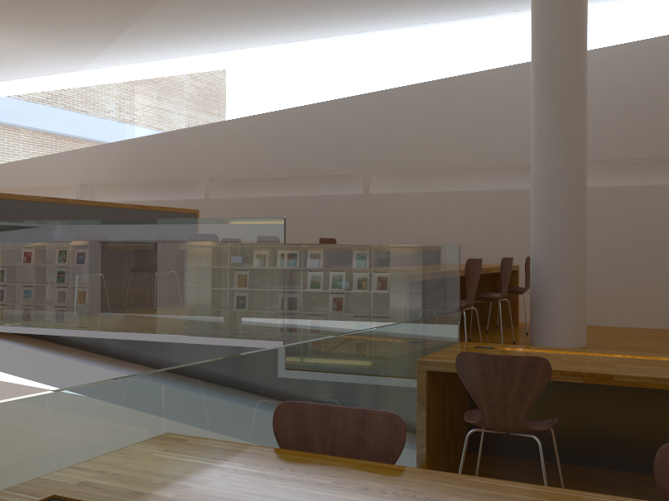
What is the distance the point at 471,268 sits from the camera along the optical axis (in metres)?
4.66

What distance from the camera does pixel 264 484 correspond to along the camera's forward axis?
1595mm

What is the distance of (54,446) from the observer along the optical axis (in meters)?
1.76

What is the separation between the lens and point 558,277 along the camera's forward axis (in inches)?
221

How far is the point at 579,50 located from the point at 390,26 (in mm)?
3015

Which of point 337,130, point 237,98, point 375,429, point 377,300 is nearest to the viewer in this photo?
point 375,429

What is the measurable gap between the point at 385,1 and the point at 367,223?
7.91ft

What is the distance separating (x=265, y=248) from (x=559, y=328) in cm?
246

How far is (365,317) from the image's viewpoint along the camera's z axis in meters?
4.34

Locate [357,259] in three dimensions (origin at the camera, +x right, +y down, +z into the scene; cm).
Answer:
(13, 5, 436)

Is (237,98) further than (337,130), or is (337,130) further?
(237,98)

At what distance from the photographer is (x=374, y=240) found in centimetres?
832

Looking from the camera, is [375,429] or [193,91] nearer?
[375,429]

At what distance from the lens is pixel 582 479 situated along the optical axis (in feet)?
11.8

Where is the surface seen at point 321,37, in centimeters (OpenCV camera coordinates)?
(-15, -250, 861)

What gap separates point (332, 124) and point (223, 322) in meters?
4.38

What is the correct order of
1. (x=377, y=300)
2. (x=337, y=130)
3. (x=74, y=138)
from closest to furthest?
(x=377, y=300), (x=337, y=130), (x=74, y=138)

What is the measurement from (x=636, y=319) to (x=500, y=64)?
2.98 metres

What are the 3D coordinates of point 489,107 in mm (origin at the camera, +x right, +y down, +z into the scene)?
(1639, -1509, 7756)

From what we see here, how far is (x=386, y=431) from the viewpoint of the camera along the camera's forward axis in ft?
6.25

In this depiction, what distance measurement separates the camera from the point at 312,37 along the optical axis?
339 inches

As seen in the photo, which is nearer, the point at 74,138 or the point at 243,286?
the point at 243,286

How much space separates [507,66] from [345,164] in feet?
6.83
